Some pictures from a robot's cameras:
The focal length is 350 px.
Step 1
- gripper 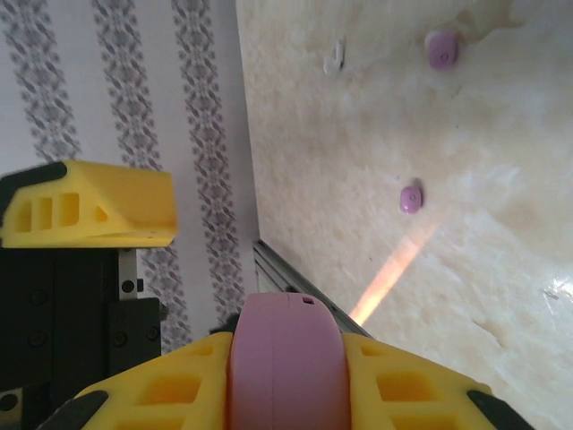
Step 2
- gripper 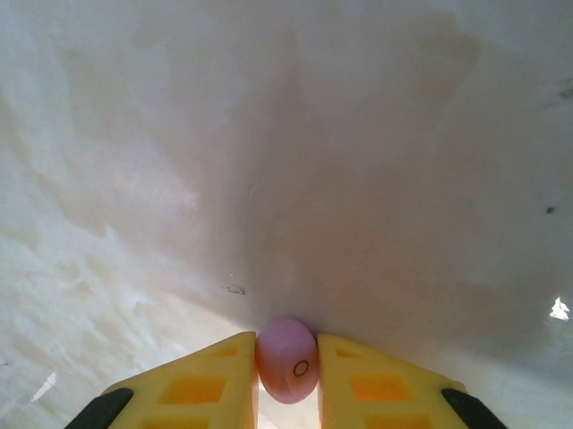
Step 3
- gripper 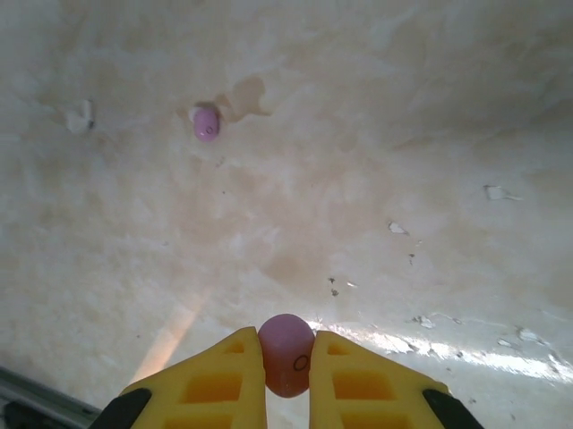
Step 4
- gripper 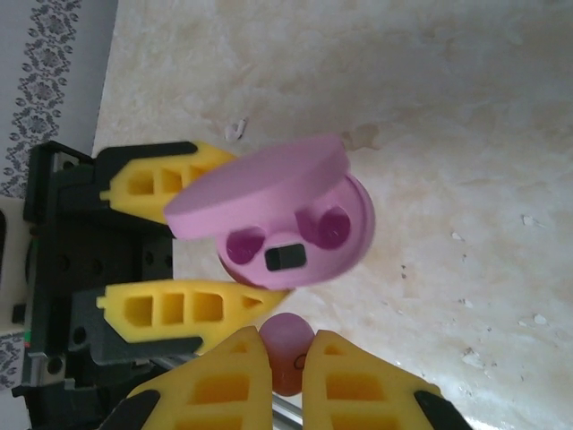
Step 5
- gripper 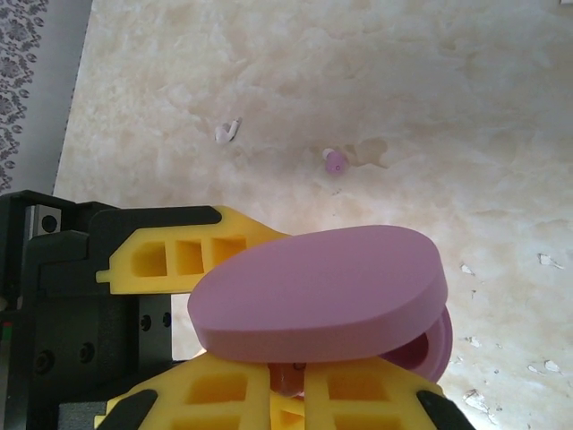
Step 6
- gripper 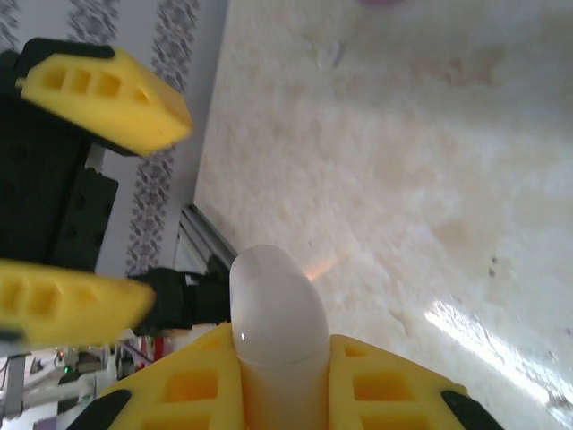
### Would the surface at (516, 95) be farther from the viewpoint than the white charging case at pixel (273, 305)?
yes

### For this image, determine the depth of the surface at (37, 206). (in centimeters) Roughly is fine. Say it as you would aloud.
sixteen centimetres

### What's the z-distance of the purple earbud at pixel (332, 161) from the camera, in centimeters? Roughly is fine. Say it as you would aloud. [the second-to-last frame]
thirty-three centimetres

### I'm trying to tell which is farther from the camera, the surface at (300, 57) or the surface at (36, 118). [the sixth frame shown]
the surface at (300, 57)

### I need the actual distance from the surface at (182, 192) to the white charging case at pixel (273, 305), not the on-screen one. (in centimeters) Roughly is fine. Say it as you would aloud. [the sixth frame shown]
seventy-three centimetres

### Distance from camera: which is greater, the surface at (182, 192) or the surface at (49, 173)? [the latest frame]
the surface at (182, 192)

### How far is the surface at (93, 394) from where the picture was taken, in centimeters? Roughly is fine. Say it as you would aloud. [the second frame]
fifteen centimetres

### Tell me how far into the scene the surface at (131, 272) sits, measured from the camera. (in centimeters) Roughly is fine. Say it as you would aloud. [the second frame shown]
eleven centimetres

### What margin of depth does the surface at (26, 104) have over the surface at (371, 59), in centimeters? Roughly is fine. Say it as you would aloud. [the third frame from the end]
twenty-five centimetres

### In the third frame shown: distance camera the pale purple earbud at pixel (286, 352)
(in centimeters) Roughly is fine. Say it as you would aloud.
eight centimetres

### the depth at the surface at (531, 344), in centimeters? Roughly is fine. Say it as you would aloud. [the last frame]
twenty centimetres

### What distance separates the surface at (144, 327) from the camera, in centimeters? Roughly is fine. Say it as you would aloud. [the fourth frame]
twelve centimetres

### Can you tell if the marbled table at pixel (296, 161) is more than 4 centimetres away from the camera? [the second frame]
yes

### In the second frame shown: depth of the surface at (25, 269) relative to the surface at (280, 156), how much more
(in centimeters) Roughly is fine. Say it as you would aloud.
six centimetres

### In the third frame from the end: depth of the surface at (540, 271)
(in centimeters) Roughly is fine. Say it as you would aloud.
twenty-six centimetres

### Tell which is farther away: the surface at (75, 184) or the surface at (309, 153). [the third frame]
the surface at (75, 184)

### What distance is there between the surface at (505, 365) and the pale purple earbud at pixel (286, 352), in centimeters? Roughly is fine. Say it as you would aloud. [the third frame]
sixteen centimetres

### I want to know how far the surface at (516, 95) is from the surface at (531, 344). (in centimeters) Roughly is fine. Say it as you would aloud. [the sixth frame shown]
fifteen centimetres

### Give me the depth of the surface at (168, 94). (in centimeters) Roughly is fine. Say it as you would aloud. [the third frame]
twenty-six centimetres

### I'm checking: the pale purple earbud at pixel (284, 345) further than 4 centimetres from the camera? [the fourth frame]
yes

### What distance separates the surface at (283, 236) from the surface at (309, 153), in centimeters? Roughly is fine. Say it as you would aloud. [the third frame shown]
six centimetres

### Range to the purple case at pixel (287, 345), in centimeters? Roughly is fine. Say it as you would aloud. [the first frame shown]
eight centimetres

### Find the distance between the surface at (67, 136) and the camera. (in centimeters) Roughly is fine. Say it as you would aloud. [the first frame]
sixty-three centimetres

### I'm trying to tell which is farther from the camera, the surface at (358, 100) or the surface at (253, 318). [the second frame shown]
the surface at (253, 318)

